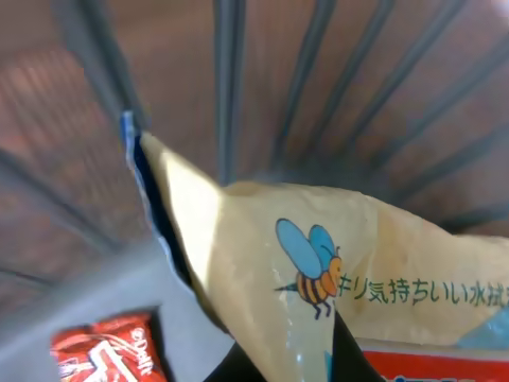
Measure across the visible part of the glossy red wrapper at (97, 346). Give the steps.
Actual size ≈ 5.5 cm
Opposite edges: (51, 346), (156, 346)
Apparent size = 156 − 51 = 105 px
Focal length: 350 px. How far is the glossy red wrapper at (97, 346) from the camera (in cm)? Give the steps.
Distance = focal length × actual size / apparent size = 350 × 5.5 / 105 = 18.3 cm
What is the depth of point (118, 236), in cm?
17.9
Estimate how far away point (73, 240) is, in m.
0.153
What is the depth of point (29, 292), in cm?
17.3
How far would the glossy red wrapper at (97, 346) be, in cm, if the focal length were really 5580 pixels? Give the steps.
Distance = focal length × actual size / apparent size = 5580 × 5.5 / 105 = 292.3 cm
